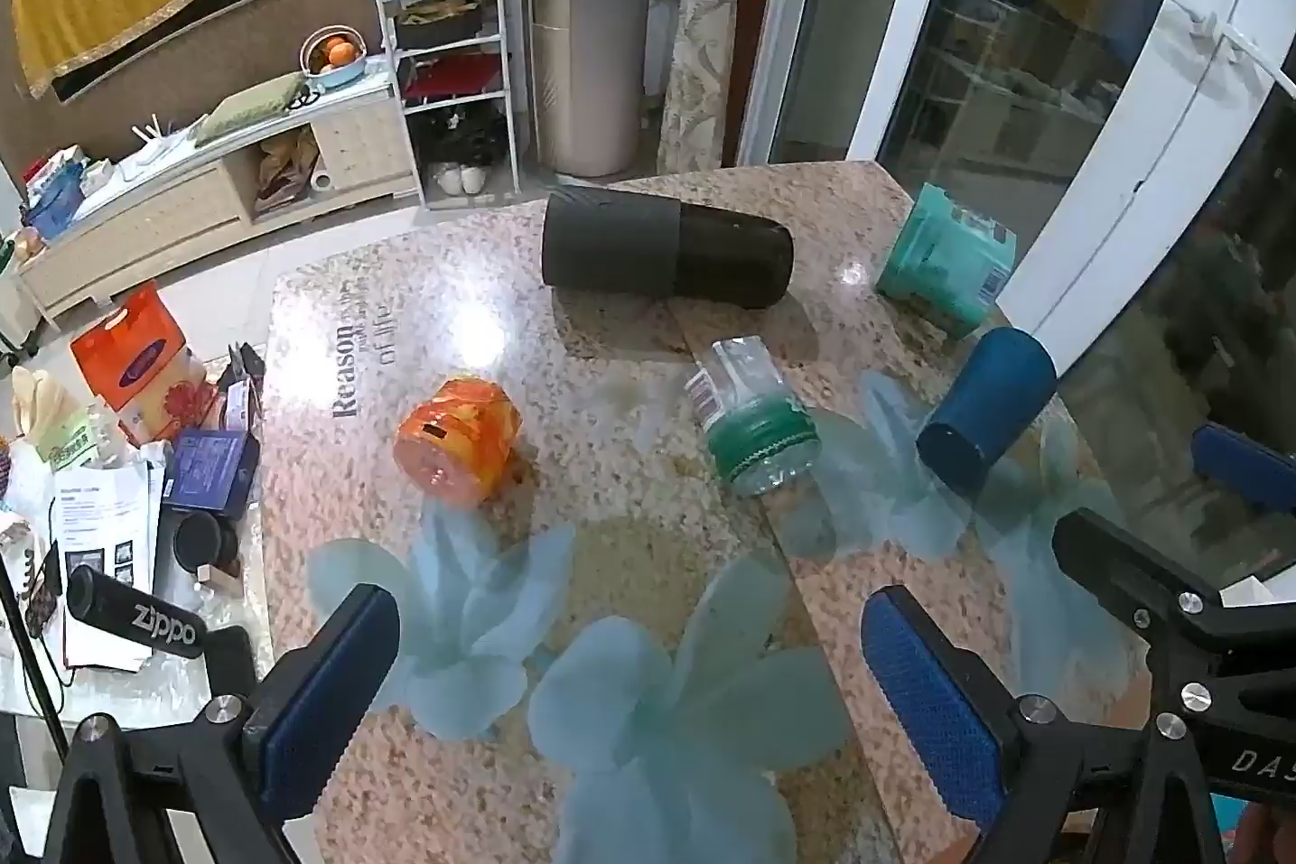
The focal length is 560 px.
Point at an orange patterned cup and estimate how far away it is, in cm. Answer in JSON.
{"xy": [452, 445], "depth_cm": 27.9}
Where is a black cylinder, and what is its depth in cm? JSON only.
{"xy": [607, 241], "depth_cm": 35.7}
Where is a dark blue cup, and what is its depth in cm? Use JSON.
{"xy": [1003, 384], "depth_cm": 32.3}
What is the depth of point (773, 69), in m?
1.328
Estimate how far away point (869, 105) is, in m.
0.950
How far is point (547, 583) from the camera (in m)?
0.311
